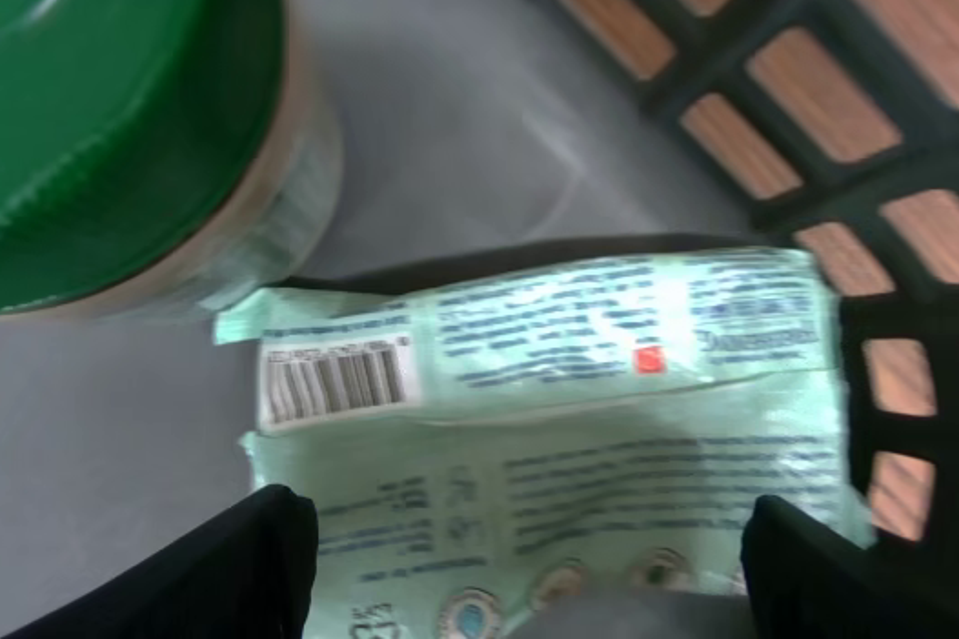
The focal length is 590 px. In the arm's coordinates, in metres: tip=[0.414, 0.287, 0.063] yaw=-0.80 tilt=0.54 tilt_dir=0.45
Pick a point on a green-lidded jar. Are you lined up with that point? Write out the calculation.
Green-lidded jar: at (104, 131)
Going straight down, the gripper lands at: (504, 496)
Gap right in the picture ≈ -0.043 m
Gap up in the picture ≈ 0.046 m
Picture right, in the arm's axes = (cos(yaw), sin(yaw)) = (cos(-0.80), sin(-0.80)) = (0.697, -0.717)
Picture up, in the arm's axes = (-sin(yaw), cos(yaw)) = (0.717, 0.697)
Move = gap right × picture right + gap up × picture up = -0.043 × (0.697, -0.717) + 0.046 × (0.717, 0.697) = (0.003, 0.063) m
Target = tip + move = (0.414, 0.287) + (0.003, 0.063) = (0.417, 0.350) m
Distance to move = √(0.003² + 0.063²) = 0.063 m
Lined up (within 0.02 m)? 0.063 ≥ 0.02, so no
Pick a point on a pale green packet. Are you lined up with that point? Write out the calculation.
Pale green packet: at (541, 377)
Going straight down, the gripper lands at: (504, 496)
Gap right in the picture ≈ 0.007 m
Gap up in the picture ≈ 0.023 m
Picture right, in the arm's axes = (cos(yaw), sin(yaw)) = (cos(-0.80), sin(-0.80)) = (0.697, -0.717)
Picture up, in the arm's axes = (-sin(yaw), cos(yaw)) = (0.717, 0.697)
Move = gap right × picture right + gap up × picture up = 0.007 × (0.697, -0.717) + 0.023 × (0.717, 0.697) = (0.021, 0.011) m
Target = tip + move = (0.414, 0.287) + (0.021, 0.011) = (0.435, 0.298) m
Distance to move = √(0.021² + 0.011²) = 0.024 m
Lined up (within 0.02 m)? 0.024 ≥ 0.02, so no
